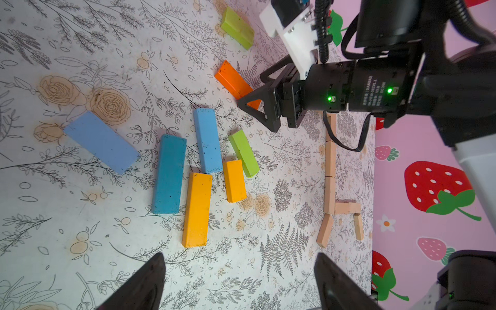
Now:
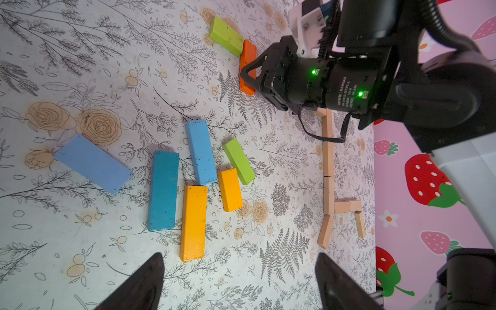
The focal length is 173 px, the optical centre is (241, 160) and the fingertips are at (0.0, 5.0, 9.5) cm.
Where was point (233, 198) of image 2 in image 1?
[236, 189]
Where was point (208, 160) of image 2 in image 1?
[214, 148]
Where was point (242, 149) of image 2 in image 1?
[247, 141]
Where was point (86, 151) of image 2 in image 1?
[96, 128]
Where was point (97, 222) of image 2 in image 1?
[102, 201]
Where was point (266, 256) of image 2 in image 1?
[266, 250]
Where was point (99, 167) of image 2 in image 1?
[107, 146]
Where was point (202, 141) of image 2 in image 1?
[209, 130]
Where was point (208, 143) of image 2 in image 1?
[215, 132]
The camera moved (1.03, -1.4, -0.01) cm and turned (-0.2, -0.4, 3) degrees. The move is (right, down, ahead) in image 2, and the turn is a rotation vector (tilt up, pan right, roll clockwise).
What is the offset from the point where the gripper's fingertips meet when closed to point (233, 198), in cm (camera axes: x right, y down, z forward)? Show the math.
In image 1: (236, 189)
Lens distortion: small
With the camera's turn undone = (236, 189) rotated by (0.2, 0.4, -3) degrees = (239, 189)
Parallax in y = 189 - 198 = -9 px, too small to triangulate
Depth ≈ 26.9 cm
Right of the camera ≈ -1.3 cm
Down from the camera ≈ 5.5 cm
From the fingertips = (right, down, depth) - fingertips = (-1.3, 5.5, 26.9) - (0.0, 5.0, 9.5) = (-1.3, 0.5, 17.4) cm
Is that point where the fingertips would close? no
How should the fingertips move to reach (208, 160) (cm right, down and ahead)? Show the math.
In image 1: (214, 148)
Lens distortion: small, but non-square pixels can throw off triangulation
Depth ≈ 25.1 cm
Right of the camera = (x - centre x) × depth / focal length = (208 - 241) × 25.1 / 173 = -4.8 cm
Down from the camera = (y - centre y) × depth / focal length = (160 - 160) × 25.1 / 173 = 0.0 cm
From the fingertips = (right, down, depth) - fingertips = (-4.8, 0.0, 25.1) - (0.0, 5.0, 9.5) = (-4.8, -5.0, 15.6) cm
Is that point where the fingertips would close? no
